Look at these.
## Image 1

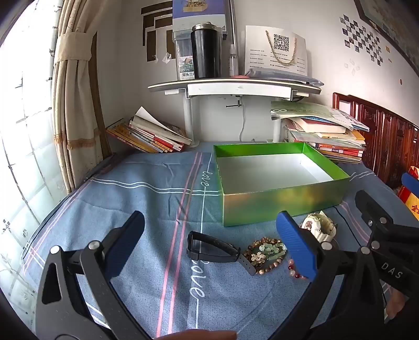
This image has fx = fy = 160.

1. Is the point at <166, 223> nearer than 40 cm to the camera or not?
yes
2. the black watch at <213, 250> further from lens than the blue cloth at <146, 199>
no
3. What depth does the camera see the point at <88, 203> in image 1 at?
31.2 cm
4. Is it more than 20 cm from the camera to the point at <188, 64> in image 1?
yes
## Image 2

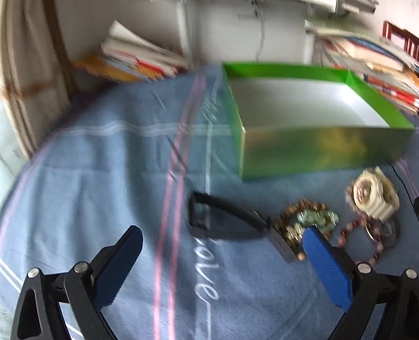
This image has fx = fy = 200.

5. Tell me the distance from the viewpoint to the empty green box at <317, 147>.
19.0 cm
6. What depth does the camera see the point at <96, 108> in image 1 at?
42.4 cm
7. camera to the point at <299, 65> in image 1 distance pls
41.6 cm
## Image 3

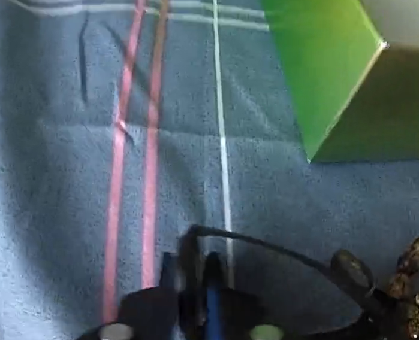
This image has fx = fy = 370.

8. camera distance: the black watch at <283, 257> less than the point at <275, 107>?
yes
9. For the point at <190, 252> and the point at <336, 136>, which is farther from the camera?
the point at <336, 136>
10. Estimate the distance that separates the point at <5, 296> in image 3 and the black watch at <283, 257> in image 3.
10.8 cm
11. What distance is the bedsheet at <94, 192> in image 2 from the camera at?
22.6 cm
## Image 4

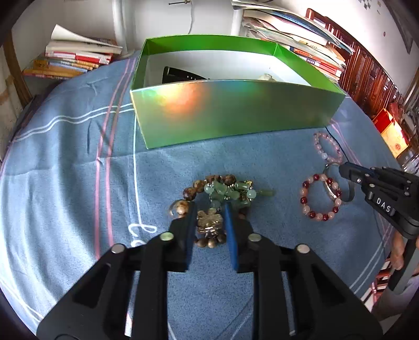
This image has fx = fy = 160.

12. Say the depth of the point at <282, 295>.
3.9 cm
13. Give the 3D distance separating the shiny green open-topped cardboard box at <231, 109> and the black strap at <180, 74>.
13.8 cm
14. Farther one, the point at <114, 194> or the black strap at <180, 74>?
the black strap at <180, 74>
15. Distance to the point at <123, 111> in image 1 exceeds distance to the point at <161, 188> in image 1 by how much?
25.2 cm
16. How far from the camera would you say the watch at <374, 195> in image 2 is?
14.5 cm
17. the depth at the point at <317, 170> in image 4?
16.7 cm
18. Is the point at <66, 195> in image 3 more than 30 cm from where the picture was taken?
no
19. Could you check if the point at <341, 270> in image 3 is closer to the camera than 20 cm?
yes
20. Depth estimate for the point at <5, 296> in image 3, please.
11.7 cm
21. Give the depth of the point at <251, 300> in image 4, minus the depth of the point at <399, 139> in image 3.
-5.8 cm
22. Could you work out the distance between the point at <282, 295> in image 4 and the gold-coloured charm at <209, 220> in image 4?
8.0 cm
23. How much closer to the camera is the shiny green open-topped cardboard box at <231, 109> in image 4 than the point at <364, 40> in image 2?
8.2 cm
